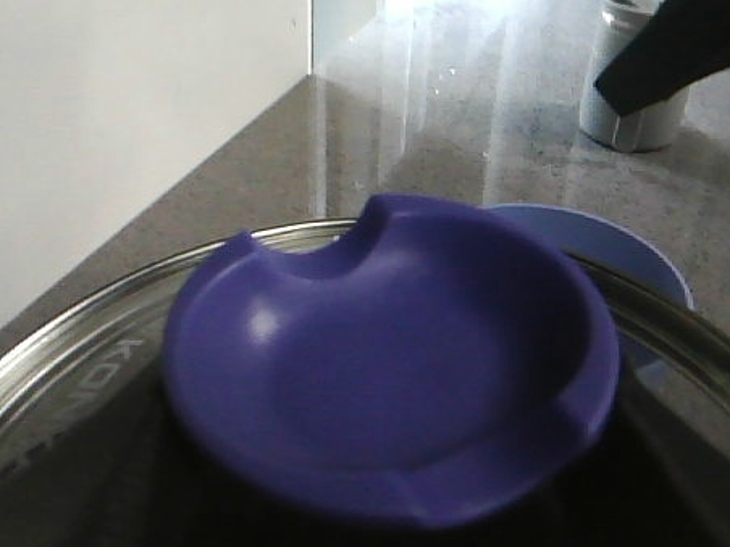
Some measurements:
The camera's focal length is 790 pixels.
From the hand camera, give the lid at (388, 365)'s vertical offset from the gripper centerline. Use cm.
Up 1.0 cm
